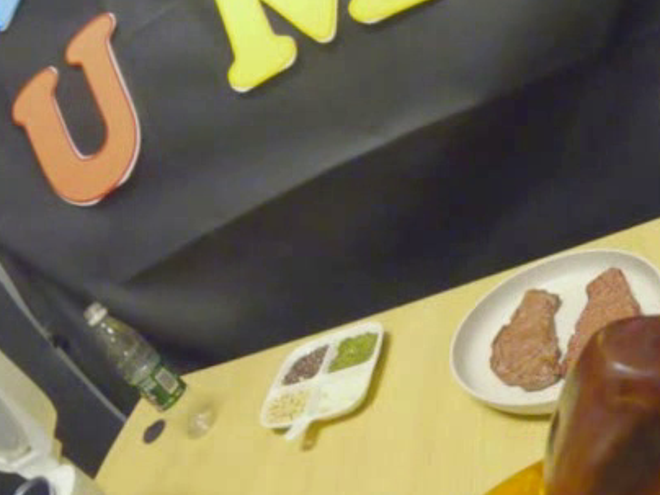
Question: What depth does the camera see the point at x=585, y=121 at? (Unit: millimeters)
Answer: 595 millimeters

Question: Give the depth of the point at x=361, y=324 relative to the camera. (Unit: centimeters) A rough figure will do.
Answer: 66 centimeters

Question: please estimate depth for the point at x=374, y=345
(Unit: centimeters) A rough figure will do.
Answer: 58 centimeters

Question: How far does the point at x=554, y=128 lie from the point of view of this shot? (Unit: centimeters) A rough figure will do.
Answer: 61 centimeters

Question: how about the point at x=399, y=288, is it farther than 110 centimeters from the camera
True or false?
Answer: false

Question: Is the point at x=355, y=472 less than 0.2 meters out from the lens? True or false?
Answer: false

